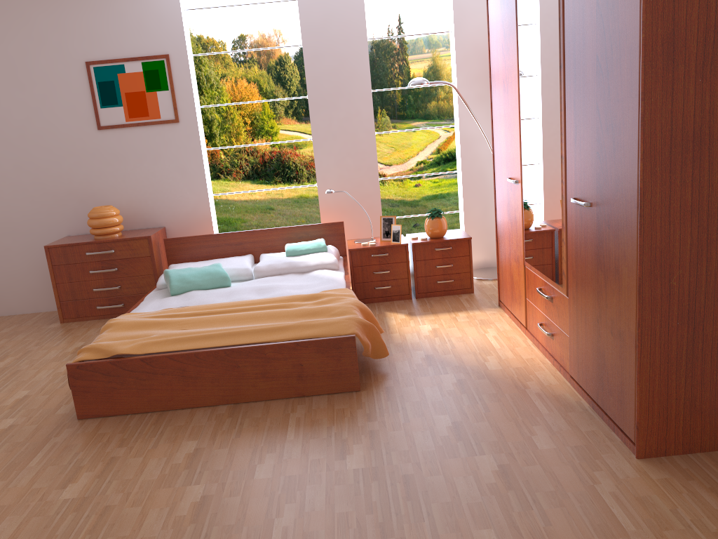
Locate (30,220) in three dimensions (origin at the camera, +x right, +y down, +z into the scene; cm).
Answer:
(-268, -40, 508)

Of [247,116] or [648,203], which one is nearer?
[648,203]

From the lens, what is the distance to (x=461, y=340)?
370 cm

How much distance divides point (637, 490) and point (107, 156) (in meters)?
4.44

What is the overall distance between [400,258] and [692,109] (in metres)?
2.68

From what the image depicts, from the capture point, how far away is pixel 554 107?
9.28ft

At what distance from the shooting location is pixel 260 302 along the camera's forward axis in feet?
12.0

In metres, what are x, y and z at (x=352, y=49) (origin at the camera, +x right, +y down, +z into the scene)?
(-0.05, -1.72, 4.87)

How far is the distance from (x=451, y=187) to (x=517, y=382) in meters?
4.22

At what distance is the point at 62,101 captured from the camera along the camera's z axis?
4.88 meters

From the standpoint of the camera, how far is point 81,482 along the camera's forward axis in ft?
8.31

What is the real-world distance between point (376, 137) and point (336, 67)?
2162 millimetres

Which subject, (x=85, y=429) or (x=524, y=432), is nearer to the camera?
(x=524, y=432)

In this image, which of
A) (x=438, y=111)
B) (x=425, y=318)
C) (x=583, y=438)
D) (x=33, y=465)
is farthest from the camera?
(x=438, y=111)

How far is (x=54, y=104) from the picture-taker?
4.88 m

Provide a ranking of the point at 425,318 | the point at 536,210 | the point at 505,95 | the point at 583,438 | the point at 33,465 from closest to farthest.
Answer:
1. the point at 583,438
2. the point at 33,465
3. the point at 536,210
4. the point at 505,95
5. the point at 425,318

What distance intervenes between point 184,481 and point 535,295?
206 centimetres

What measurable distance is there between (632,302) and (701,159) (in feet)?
1.76

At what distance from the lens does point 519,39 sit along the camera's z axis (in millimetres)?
3241

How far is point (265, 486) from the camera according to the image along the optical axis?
7.81ft

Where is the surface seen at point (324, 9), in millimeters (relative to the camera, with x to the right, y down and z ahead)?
(-262, -2005, 4798)

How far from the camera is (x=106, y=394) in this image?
3091mm

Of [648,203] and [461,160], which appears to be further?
[461,160]
